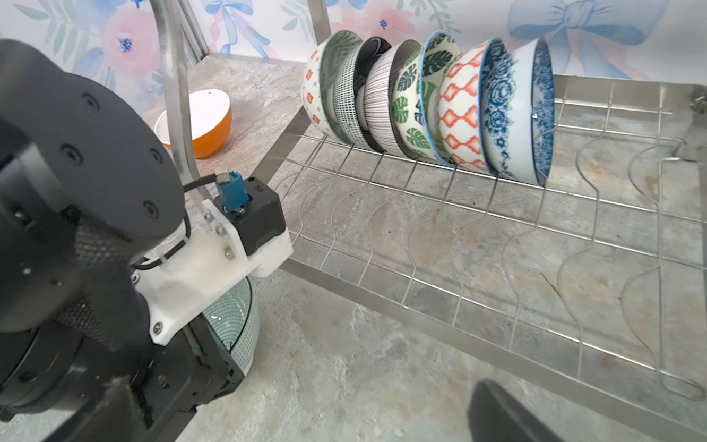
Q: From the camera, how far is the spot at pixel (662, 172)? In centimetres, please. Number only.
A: 38.8
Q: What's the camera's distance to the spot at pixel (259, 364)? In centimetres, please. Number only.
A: 32.1
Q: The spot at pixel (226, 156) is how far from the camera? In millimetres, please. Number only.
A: 500
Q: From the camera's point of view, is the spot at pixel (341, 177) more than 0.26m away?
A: yes
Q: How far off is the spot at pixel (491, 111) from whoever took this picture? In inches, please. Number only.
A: 12.0
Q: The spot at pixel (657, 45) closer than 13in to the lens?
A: no
